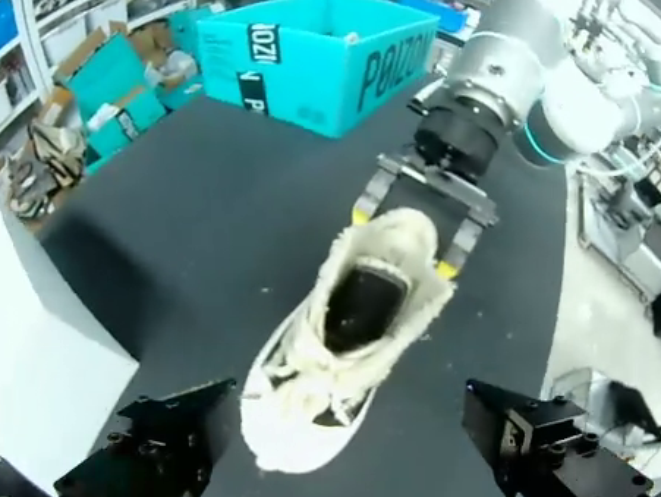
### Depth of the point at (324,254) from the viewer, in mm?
Approx. 332 mm

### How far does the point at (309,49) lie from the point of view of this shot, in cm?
Approx. 33.1 cm

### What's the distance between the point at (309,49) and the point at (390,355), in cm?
Approx. 35.7 cm

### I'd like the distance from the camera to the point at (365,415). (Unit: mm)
Approx. 243 mm

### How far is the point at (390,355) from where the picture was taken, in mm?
Approx. 191 mm

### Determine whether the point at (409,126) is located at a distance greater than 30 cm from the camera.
Yes

